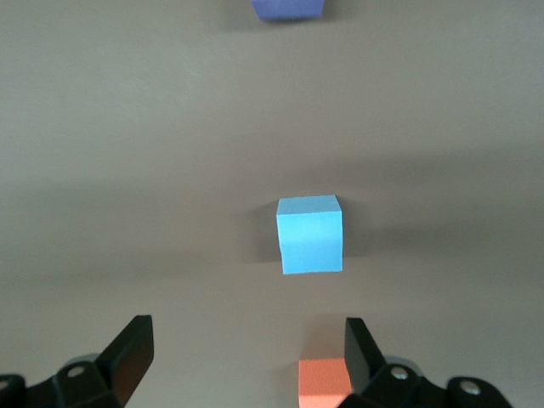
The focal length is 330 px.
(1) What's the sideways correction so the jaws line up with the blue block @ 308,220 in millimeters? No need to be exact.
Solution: Something like 43 mm right.
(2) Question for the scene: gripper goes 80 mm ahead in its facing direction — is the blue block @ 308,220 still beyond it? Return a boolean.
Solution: True
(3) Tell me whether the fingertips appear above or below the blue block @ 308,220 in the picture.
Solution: The fingertips appear below the blue block @ 308,220 in the picture.
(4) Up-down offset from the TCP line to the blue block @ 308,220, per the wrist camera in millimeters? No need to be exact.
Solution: Target offset 31 mm up.
